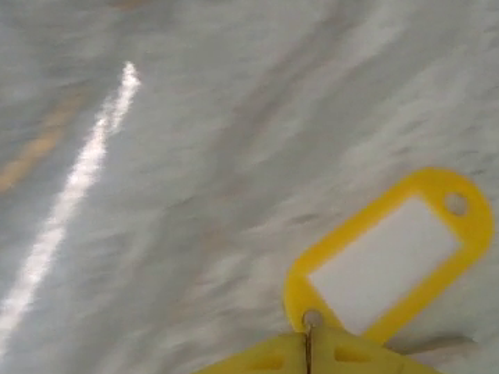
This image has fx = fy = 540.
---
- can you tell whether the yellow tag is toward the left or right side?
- Right
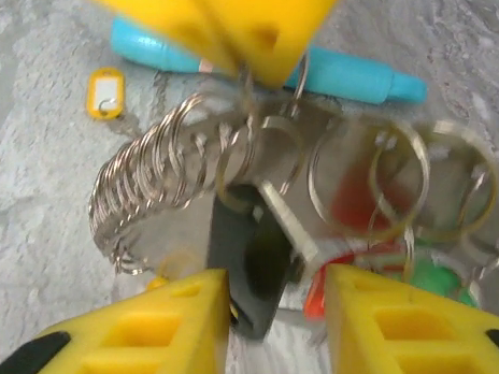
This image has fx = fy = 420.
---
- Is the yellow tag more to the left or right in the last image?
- Left
